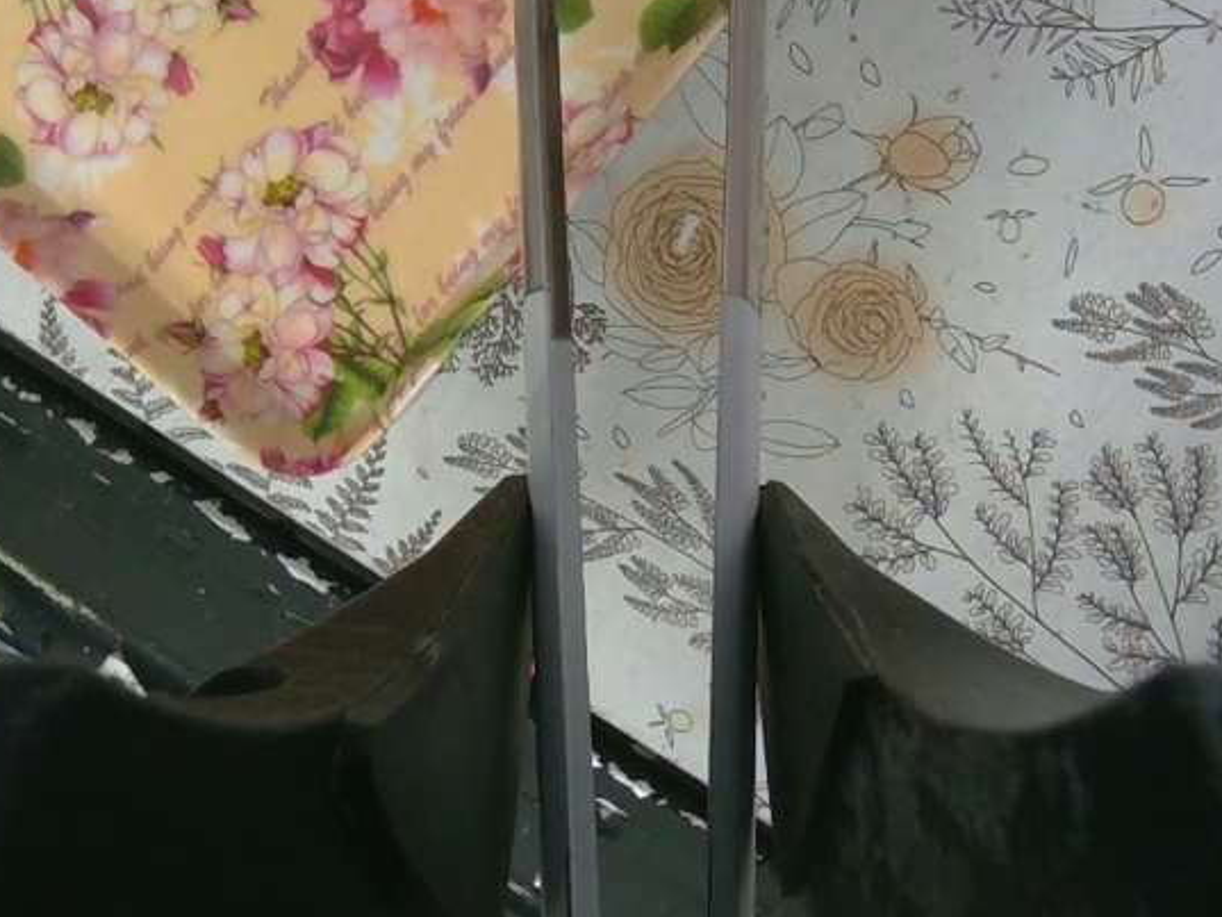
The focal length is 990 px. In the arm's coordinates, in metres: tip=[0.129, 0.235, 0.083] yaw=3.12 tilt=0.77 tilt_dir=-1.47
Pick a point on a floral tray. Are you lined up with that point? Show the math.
Floral tray: pixel (155, 26)
Going straight down, the gripper lands at: (692, 424)
Error right in the image ≈ -0.122 m
Error up in the image ≈ 0.092 m
Image right, in the arm's axes = (cos(yaw), sin(yaw)) = (cos(3.12), sin(3.12)) = (-1.000, 0.022)
Image up, in the arm's axes = (-sin(yaw), cos(yaw)) = (-0.022, -1.000)
Move = error right × image right + error up × image up = -0.122 × (-1.000, 0.022) + 0.092 × (-0.022, -1.000) = (0.120, -0.095) m
Goal = tip + move = (0.129, 0.235) + (0.120, -0.095) = (0.249, 0.140) m
Distance to move = √(0.120² + (-0.095)²) = 0.153 m
Lined up (within 0.02 m)? 0.153 ≥ 0.02, so no
